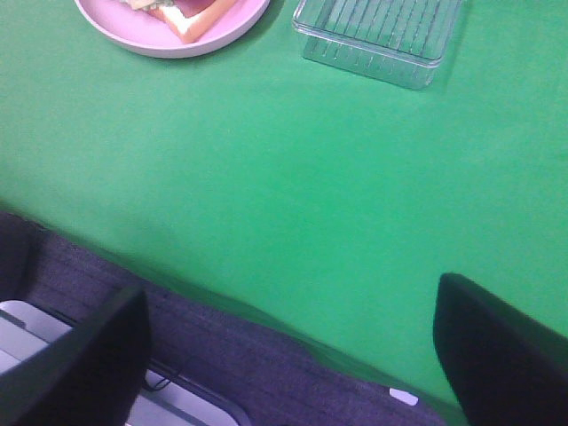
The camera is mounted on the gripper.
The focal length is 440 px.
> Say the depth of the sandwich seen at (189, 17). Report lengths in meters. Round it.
Its depth is about 0.42m.
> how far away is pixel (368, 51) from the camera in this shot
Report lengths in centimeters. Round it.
About 42cm from the camera.
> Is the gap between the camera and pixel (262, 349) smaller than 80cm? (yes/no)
No
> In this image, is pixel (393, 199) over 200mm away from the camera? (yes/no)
Yes
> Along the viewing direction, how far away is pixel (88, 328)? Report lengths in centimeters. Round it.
9cm, roughly.
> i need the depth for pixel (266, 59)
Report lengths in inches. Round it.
Depth: 17in.
